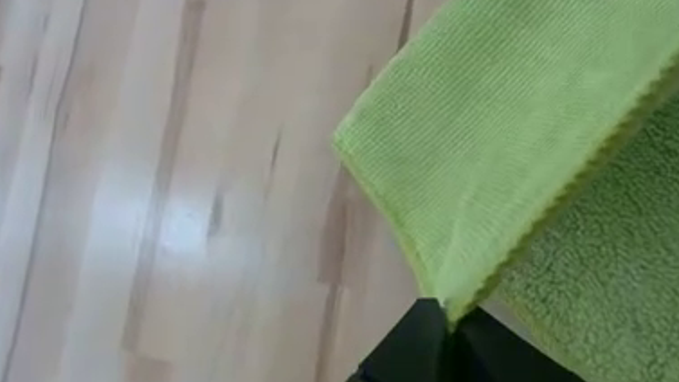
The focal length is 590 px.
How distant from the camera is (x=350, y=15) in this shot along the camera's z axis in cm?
24.1

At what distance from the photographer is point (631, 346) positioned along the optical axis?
14.9 centimetres

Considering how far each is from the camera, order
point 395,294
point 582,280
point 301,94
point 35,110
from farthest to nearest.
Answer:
point 35,110 → point 301,94 → point 395,294 → point 582,280

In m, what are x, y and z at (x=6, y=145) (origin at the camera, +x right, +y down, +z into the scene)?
(-0.192, -0.026, 0.357)

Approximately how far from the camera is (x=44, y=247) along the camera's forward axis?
12.46 inches

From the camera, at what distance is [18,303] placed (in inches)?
12.49

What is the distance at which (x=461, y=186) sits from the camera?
0.17 m

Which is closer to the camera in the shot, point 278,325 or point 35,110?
point 278,325

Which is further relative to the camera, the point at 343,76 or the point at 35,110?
the point at 35,110

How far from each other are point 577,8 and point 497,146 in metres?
0.05

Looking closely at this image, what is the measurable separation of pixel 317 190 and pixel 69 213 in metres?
0.15

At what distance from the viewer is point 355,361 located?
0.671ft

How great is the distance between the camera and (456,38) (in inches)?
7.25

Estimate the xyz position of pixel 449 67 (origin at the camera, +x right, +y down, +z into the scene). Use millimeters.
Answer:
(35, -39, 184)

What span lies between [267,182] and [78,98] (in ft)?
0.48

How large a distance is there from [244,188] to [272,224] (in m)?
0.02

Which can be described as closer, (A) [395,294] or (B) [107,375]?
(A) [395,294]

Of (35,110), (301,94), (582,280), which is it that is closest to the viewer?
(582,280)

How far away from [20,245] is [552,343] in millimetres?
286

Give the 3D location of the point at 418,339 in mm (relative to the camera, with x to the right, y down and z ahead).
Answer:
(12, 22, 84)

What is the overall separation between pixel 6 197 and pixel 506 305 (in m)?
0.30

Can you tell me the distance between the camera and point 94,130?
0.32 m

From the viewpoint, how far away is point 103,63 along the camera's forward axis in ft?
1.06
